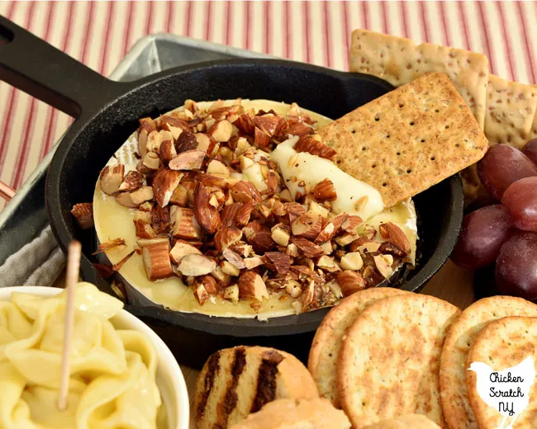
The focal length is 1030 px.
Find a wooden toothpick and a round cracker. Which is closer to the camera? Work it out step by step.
Wooden toothpick: pixel (69, 318), depth ~ 26.3 cm
Round cracker: pixel (394, 360), depth ~ 32.1 cm
Depths: 26.3 < 32.1
Closer: wooden toothpick
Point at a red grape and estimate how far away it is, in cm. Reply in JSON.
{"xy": [482, 237], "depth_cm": 36.9}
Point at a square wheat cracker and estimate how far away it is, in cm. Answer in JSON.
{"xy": [407, 138], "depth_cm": 38.7}
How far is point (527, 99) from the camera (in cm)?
38.9
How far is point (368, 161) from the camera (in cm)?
38.5
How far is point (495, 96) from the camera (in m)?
0.395
